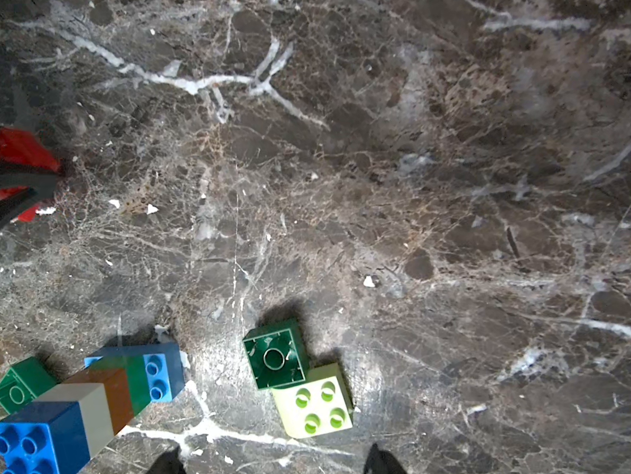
1. Sliding the dark green brick at 274,344 straight sideways in the image until it meets the blue lego brick at 41,444, which direction would it travel: left or right?
Left
2. In a left-right flipped copy of this picture, which side would the dark green brick at 274,344 be on relative to the blue lego brick at 41,444, left or right?
Left
3. Which of the blue lego brick at 41,444 or the dark green brick at 274,344 survives longer if the picture is cropped downward from its top?
The blue lego brick
